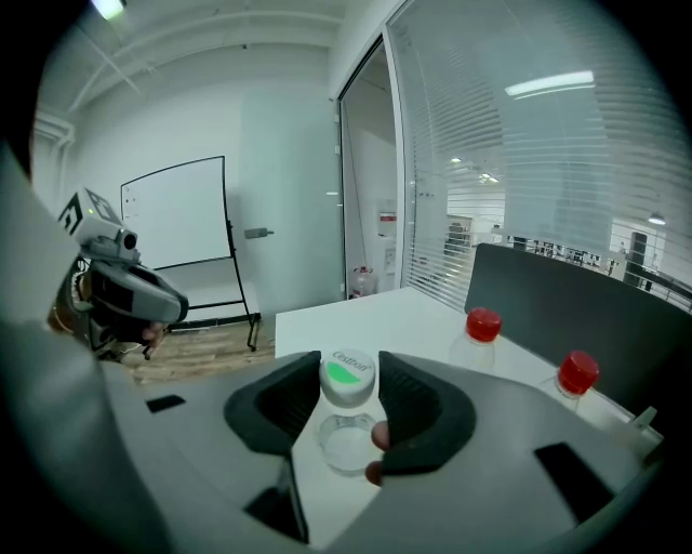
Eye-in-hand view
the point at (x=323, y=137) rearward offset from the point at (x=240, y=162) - 22 centimetres
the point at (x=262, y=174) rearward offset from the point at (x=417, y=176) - 52 centimetres
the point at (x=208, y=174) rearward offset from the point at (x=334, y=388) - 94 centimetres
